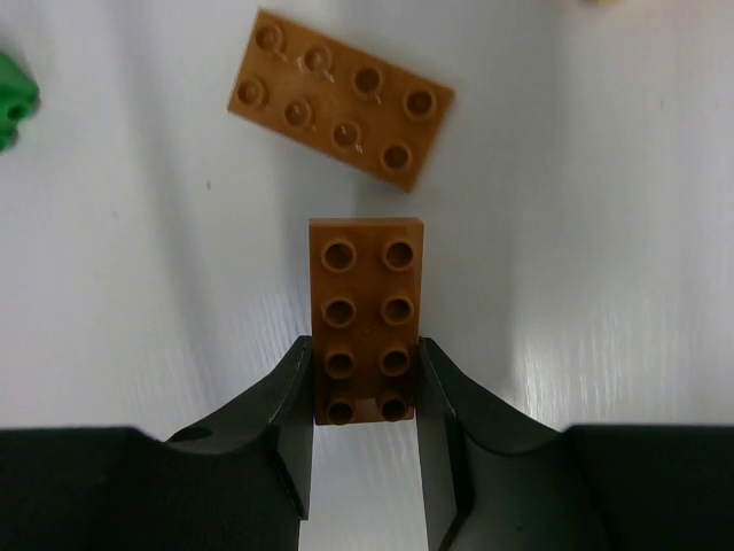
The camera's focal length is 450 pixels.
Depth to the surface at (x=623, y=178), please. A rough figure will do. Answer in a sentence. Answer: The camera is 13 centimetres from the surface at (x=623, y=178).
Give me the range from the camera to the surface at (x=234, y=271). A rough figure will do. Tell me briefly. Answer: Maybe 16 centimetres.
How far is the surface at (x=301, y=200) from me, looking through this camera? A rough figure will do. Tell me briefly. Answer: About 15 centimetres.
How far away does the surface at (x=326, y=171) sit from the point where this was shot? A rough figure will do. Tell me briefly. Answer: Somewhere near 14 centimetres.
